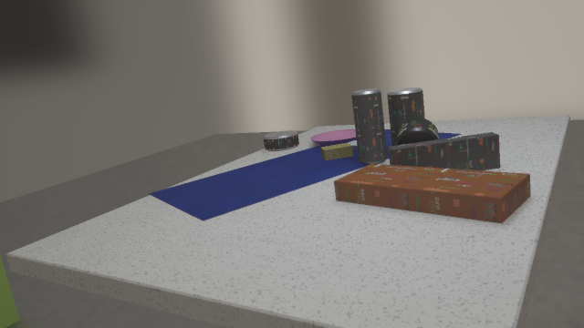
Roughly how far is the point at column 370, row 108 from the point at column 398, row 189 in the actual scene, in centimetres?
26
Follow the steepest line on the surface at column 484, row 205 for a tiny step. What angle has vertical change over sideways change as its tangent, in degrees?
90
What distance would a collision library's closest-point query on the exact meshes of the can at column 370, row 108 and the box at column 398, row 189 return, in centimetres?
11
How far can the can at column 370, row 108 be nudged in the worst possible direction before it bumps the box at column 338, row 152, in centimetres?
5
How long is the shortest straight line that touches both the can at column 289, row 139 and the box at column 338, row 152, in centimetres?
16
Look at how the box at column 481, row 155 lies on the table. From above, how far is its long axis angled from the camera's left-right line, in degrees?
1
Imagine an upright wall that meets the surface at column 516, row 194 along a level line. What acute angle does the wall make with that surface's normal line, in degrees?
90
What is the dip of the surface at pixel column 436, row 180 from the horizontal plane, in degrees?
0
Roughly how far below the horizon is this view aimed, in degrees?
13
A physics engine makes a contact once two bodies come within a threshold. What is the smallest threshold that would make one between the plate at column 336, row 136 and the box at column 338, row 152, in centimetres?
7
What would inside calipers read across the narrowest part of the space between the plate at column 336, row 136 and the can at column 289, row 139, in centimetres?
3
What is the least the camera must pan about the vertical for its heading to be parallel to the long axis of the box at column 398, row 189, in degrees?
45
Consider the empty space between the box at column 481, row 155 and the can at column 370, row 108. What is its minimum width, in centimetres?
10
